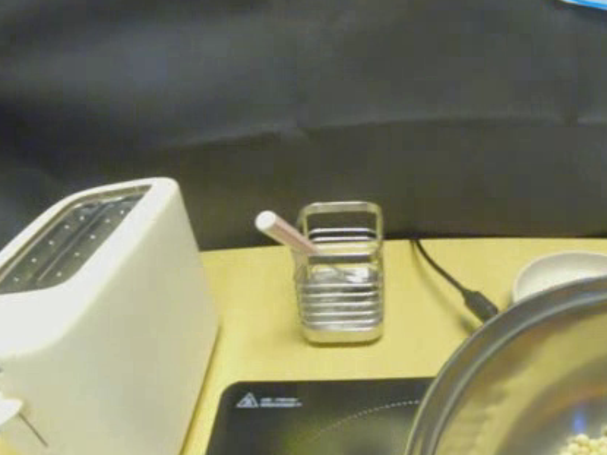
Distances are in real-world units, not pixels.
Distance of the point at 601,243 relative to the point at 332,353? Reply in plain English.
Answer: Taking depth into account, the point at 332,353 and the point at 601,243 are 40.6 centimeters apart.
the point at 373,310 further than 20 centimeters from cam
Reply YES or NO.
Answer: YES.
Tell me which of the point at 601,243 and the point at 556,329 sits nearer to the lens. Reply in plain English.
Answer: Of the point at 601,243 and the point at 556,329, the shallower in depth is the point at 556,329.
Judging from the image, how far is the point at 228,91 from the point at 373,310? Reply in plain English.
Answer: In the real scene, the point at 228,91 and the point at 373,310 are separated by 31.1 centimeters, point to point.
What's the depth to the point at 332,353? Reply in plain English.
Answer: In camera coordinates, the point at 332,353 has a depth of 41.7 centimeters.
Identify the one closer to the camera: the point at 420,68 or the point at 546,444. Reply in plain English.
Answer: Measured from the camera, the closer of the point at 420,68 and the point at 546,444 is the point at 546,444.
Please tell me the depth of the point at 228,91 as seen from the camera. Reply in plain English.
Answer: The depth of the point at 228,91 is 50.1 centimeters.
